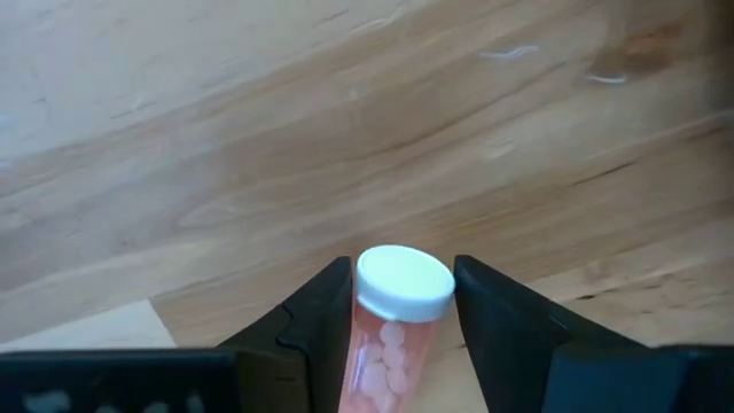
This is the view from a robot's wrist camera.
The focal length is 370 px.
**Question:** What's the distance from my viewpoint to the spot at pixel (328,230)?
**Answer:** About 116 millimeters

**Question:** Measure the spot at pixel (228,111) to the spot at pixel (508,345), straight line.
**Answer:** About 92 millimeters

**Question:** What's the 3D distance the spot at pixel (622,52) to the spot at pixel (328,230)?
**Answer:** About 96 millimeters

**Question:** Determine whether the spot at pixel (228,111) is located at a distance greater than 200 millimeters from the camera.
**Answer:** No

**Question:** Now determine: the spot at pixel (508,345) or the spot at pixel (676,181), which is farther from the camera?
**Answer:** The spot at pixel (676,181)

